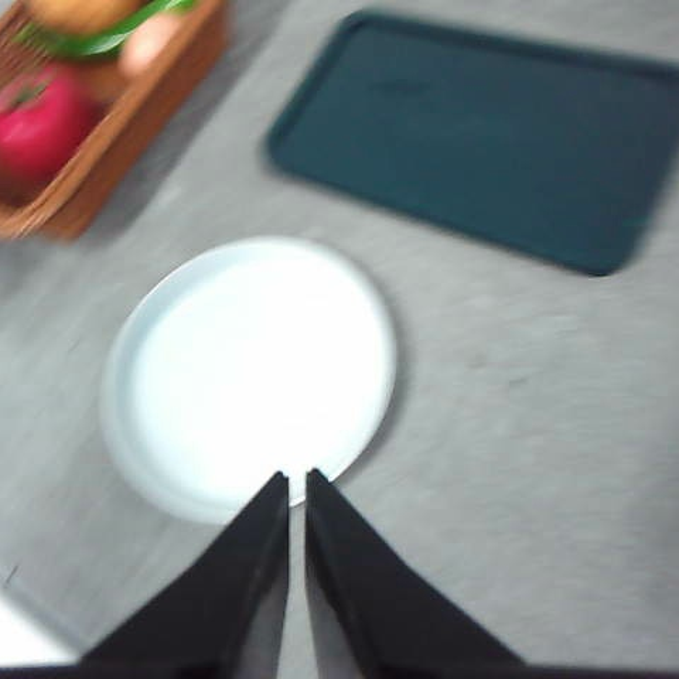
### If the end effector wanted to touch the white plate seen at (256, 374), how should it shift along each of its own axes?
It's 24mm to the left, 97mm down and 266mm forward.

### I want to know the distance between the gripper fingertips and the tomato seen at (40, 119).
447mm, roughly.

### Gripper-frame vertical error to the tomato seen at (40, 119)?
The gripper's vertical error to the tomato seen at (40, 119), expressed in its own frame, is 51mm up.

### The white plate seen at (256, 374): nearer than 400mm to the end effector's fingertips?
Yes.

